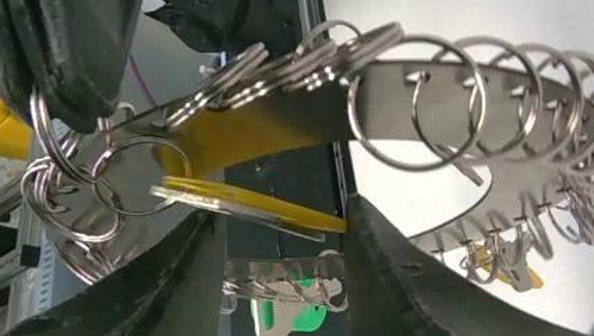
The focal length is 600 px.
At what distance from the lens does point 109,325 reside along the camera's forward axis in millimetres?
74

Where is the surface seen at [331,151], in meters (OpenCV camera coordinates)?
(0.029, -0.015, 0.520)

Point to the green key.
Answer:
(294, 315)

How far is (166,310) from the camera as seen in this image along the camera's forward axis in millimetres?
83

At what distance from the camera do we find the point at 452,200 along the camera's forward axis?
42.6cm

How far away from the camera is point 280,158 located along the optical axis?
554 millimetres

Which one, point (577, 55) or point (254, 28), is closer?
point (577, 55)

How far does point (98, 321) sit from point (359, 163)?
1.403ft

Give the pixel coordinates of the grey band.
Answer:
(478, 95)

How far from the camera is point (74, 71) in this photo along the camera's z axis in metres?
0.092

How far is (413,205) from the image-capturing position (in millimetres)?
446

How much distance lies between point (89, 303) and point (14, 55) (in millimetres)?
40

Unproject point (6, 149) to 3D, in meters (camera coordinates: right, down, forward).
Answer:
(-1.204, -0.077, 2.466)

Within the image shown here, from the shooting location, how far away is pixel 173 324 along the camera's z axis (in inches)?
3.35

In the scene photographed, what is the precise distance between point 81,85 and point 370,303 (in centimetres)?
6.0

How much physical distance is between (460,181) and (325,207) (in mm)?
123

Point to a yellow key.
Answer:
(269, 204)

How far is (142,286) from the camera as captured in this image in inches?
3.51

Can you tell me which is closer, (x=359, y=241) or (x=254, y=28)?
(x=359, y=241)
